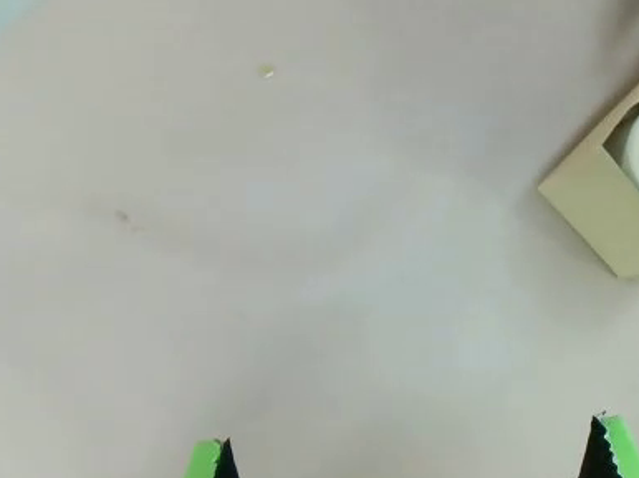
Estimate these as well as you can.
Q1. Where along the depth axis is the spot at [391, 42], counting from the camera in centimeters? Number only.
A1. 38.2

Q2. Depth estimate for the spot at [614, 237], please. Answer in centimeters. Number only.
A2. 32.8

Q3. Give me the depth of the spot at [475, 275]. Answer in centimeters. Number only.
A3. 35.9

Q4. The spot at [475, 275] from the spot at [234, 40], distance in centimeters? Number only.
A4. 21.8

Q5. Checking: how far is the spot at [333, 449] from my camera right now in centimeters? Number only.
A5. 34.2

